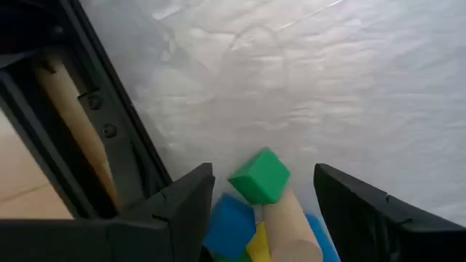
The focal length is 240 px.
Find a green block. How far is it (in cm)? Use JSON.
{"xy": [260, 175], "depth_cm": 16.6}
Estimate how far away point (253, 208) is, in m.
0.196
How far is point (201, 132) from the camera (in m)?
0.181
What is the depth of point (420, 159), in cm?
19.1
